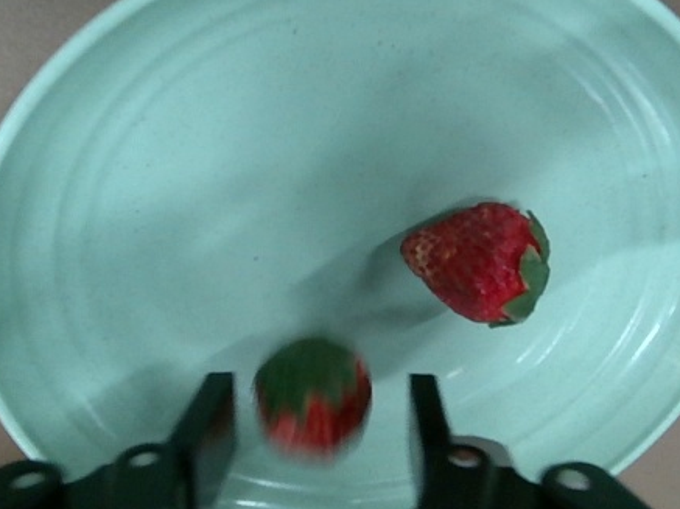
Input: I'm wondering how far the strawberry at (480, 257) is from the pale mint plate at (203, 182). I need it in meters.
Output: 0.071 metres
